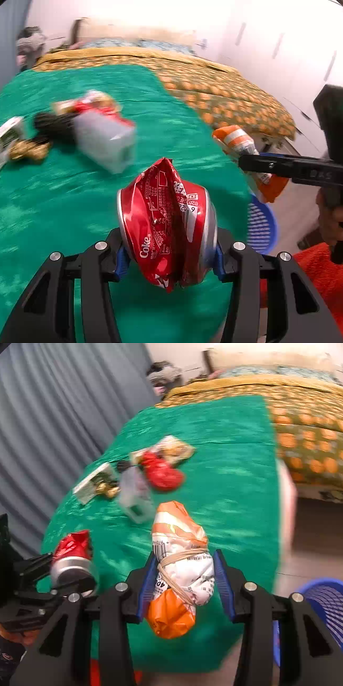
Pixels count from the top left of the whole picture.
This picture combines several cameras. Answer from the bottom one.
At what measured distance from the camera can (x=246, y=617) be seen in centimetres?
5.7

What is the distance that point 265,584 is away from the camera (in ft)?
0.427

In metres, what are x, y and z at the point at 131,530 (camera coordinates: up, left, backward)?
(-0.026, 0.066, -0.258)

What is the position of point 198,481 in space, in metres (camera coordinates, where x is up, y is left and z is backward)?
(0.058, -0.046, -0.274)

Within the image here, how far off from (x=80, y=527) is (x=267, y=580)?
1.211 feet

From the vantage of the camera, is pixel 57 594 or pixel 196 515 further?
pixel 196 515

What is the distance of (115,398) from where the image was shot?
136.1cm

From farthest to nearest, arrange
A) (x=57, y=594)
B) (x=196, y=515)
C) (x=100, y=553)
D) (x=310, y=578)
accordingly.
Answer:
(x=310, y=578) → (x=100, y=553) → (x=196, y=515) → (x=57, y=594)

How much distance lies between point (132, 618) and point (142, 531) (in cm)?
18.9

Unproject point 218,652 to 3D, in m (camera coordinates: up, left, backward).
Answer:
(-0.135, -0.043, -0.110)

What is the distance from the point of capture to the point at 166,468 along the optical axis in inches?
11.16

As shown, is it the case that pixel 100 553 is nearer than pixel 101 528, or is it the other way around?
pixel 100 553

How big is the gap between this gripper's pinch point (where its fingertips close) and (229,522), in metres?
0.095

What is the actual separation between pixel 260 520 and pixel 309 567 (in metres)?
0.537

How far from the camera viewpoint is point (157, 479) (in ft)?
0.924

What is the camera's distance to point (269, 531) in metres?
0.161

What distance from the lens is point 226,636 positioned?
11.7cm

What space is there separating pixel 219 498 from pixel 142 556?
137 mm

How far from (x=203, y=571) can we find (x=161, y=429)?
0.569m

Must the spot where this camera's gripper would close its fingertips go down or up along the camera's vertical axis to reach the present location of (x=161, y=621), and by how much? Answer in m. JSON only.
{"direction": "down", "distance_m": 0.024}

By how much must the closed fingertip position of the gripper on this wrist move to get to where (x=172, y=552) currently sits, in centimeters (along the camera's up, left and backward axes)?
(1.4, 1.1, 2.4)

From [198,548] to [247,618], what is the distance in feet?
0.192

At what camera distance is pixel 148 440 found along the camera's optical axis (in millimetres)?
513

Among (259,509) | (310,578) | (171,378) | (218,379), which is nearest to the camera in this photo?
(259,509)

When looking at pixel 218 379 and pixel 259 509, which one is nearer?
pixel 259 509

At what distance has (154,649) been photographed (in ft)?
0.430

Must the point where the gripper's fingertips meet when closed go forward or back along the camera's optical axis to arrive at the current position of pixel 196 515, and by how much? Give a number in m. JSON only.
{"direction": "forward", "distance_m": 0.098}
